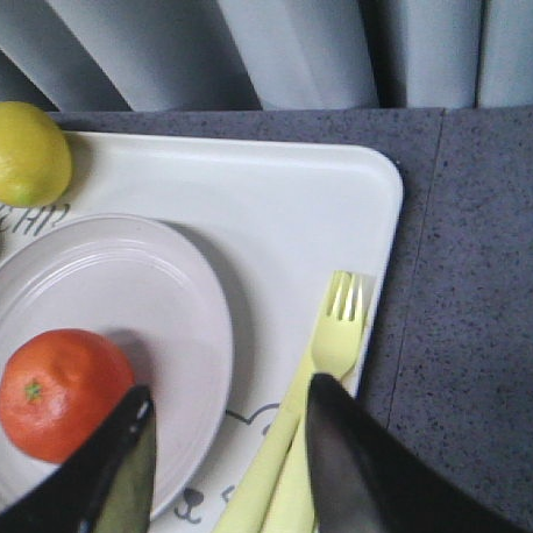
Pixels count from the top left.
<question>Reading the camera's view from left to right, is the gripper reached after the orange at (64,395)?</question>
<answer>yes</answer>
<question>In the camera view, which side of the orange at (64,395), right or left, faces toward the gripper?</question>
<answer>right</answer>
